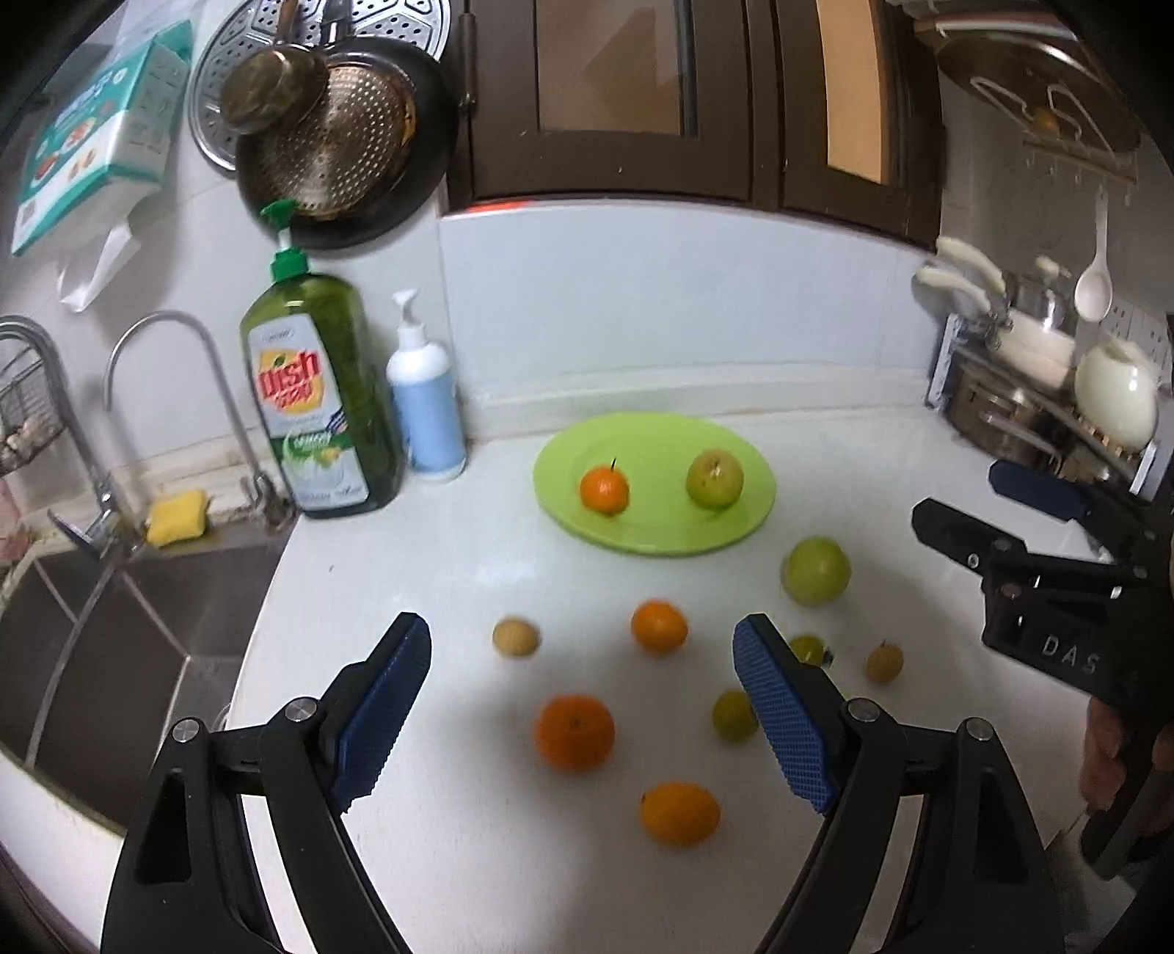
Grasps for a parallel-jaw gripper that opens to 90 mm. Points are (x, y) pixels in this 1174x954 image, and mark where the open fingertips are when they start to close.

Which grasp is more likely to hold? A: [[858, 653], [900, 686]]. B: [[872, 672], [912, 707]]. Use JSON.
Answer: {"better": "A", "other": "finger_hits_object"}

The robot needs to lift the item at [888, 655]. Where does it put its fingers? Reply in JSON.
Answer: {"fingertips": [[855, 650], [903, 691]]}

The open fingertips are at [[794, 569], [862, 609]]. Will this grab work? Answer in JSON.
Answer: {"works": false, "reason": "finger_hits_object"}

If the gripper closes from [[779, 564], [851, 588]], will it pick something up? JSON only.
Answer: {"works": true}

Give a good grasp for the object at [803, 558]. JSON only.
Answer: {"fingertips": [[768, 556], [861, 605]]}

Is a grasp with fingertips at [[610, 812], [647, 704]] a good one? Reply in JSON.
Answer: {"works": false, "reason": "slips"}

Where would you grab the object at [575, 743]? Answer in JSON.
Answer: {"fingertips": [[519, 747], [634, 737]]}

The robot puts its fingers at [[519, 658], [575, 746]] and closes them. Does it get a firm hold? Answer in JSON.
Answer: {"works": false, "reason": "finger_hits_object"}

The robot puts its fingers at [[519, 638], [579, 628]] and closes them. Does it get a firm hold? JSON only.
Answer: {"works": false, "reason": "finger_hits_object"}

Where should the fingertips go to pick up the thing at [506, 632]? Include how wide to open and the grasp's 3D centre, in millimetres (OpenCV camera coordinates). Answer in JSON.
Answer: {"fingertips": [[487, 652], [547, 644]], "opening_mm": 39, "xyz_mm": [-40, 94, 271]}

